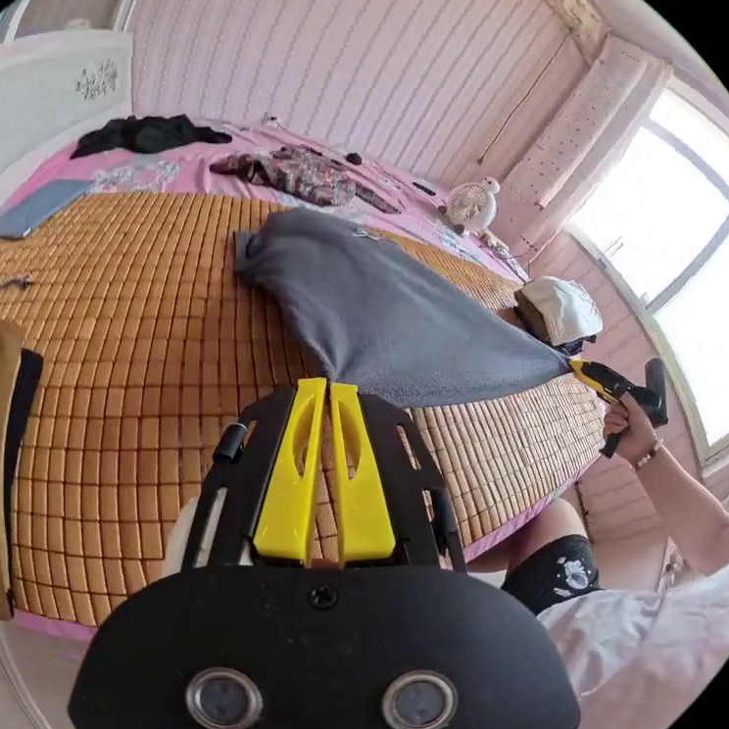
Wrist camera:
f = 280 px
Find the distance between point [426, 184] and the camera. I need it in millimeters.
1611 millimeters
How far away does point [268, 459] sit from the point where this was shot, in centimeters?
7.7 centimeters
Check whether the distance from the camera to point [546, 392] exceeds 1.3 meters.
no
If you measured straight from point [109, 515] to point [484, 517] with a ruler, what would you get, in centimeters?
51.2 centimeters
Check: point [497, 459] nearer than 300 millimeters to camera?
no
